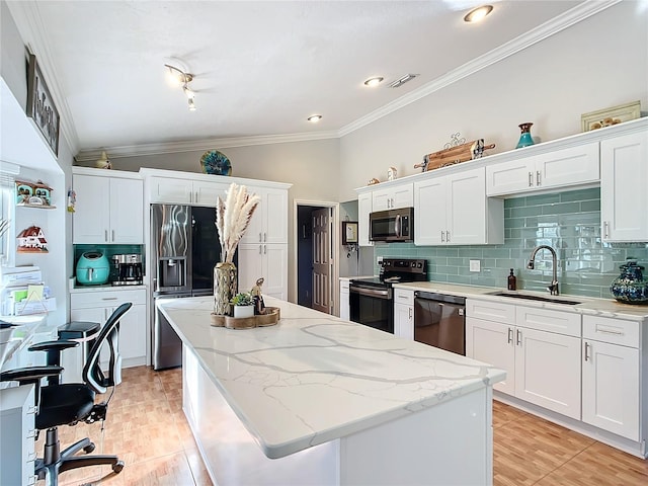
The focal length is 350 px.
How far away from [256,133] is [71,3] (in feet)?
10.2

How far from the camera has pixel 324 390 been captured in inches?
39.9

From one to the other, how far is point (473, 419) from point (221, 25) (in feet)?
7.95

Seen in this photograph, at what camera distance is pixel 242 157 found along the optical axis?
4.96 metres

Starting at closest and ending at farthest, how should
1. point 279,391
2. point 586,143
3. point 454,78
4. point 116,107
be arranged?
point 279,391, point 586,143, point 116,107, point 454,78

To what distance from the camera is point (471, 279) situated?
3691mm

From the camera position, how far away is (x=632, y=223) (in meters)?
2.26

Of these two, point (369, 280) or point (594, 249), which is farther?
point (369, 280)

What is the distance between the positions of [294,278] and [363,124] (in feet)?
8.16

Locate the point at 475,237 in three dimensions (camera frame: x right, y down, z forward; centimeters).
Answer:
(142, -5, 329)

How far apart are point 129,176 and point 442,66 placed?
359 cm

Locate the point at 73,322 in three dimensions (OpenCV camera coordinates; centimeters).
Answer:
(-242, 77, 338)

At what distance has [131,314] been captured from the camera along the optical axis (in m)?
3.79

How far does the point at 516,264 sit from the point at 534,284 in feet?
0.73

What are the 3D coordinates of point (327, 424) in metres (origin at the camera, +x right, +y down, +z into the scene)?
(0.01, 0.43, 0.83)

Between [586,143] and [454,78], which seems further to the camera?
[454,78]

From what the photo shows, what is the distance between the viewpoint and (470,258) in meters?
3.70

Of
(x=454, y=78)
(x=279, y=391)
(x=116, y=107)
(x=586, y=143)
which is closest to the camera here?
(x=279, y=391)

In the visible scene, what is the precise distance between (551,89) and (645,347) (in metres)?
2.14

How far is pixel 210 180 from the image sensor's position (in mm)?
4246

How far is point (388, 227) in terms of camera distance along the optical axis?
4.18 meters

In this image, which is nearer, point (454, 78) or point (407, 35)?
point (407, 35)

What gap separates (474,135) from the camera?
143 inches
